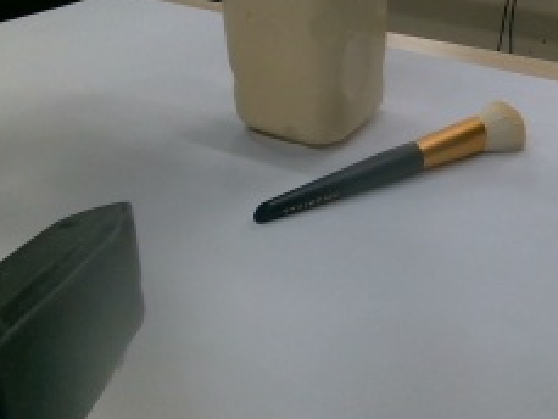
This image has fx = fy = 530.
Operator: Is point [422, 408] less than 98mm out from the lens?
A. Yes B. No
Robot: B. No
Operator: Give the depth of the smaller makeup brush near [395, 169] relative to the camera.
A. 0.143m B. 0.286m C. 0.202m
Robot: B. 0.286m
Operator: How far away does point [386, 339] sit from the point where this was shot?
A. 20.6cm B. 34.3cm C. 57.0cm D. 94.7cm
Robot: A. 20.6cm
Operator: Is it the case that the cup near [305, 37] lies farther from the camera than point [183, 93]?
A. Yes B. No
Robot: B. No
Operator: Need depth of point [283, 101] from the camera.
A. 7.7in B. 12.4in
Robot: B. 12.4in
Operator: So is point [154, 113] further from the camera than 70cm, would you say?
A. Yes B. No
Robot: B. No
